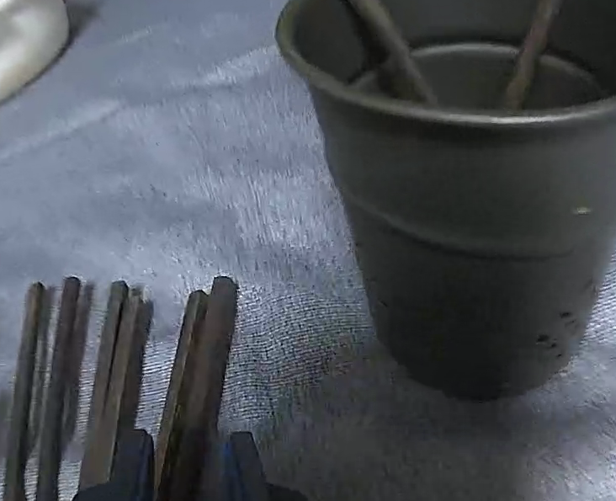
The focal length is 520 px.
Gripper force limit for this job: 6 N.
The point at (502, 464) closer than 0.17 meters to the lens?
Yes
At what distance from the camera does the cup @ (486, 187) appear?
0.078 meters
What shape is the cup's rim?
Round
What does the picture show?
A dark cup with two sticks in it stands on a grayish-blue cloth, with more dark sticks lying to its left near the gripper's fingertips and part of a white object in the top left corner.
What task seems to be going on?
The gripper seems to be picking up sticks to put them in the cup.
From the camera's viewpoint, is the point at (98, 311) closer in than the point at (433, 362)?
No
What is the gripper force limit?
6 N
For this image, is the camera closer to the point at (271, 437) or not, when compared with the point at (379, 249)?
No
